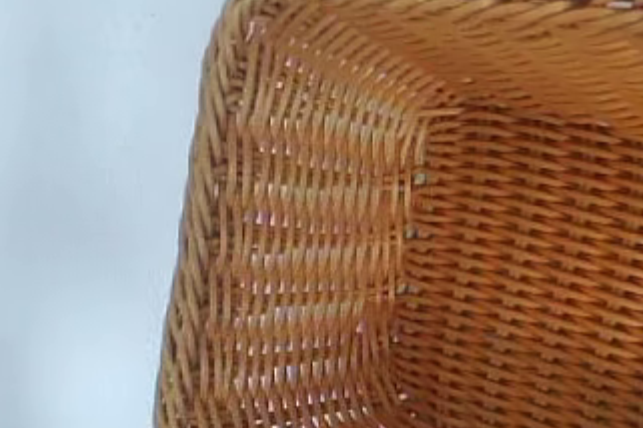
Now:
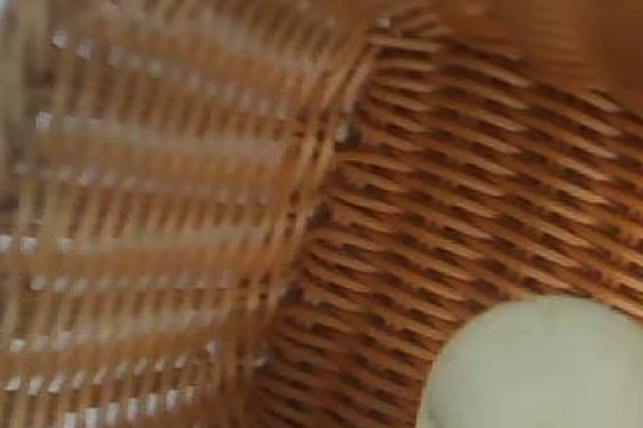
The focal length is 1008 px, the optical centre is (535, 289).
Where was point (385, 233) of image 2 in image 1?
[447, 235]
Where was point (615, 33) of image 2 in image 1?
[510, 71]
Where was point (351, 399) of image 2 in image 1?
[442, 349]
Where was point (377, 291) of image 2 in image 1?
[447, 274]
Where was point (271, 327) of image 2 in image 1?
[394, 313]
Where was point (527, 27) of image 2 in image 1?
[485, 82]
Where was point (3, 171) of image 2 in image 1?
[208, 215]
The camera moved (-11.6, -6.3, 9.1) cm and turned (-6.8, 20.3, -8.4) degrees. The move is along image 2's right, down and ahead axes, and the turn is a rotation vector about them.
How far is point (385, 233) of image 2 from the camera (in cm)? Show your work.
Same point in image 1: (447, 235)
Lens distortion: small
Without the rotation = (447, 235) rotated by (6.8, -20.3, 8.4) degrees = (75, 59)
Disparity in x = 75 - 385 = -310 px
Pixels from centre = 75 - 535 = -460 px
Depth = (focal length × move right - pixels from centre × move ahead) / disparity = (1008 × (-11.6) - (-460) × 9.1) / (-310) = (-11692.8 - (-4186)) / (-310) = -7506.8 / (-310) = 24.2 cm
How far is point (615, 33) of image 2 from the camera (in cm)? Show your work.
Same point in image 1: (510, 71)
Lens distortion: small
Without the rotation = (510, 71) rotated by (6.8, -20.3, 8.4) degrees = (173, -109)
Disparity in x = 173 - 615 = -442 px
Pixels from centre = 173 - 535 = -362 px
Depth = (focal length × move right - pixels from centre × move ahead) / disparity = (1008 × (-11.6) - (-362) × 9.1) / (-442) = (-11692.8 - (-3294.2)) / (-442) = -8398.6 / (-442) = 19.0 cm
